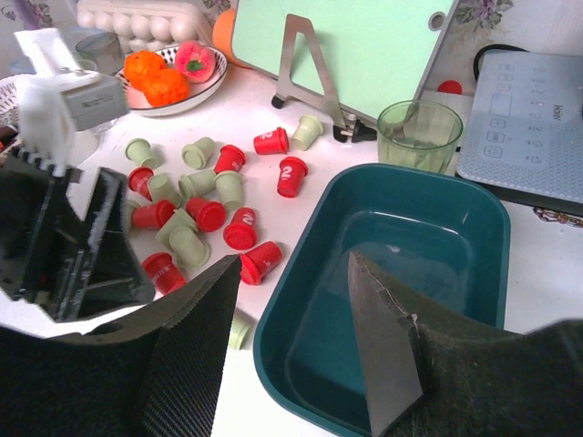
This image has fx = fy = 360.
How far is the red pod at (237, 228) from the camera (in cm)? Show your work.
Physical size ≈ 3.1 cm
Edges: (225, 228), (254, 228)
Size in pixels = 254 - 225 = 29 px
Distance from the camera = focal length * physical size / size in pixels = 360 * 3.1 / 29 = 38.5 cm
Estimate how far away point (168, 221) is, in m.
0.40
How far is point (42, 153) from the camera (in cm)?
22.2
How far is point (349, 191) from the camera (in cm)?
37.7
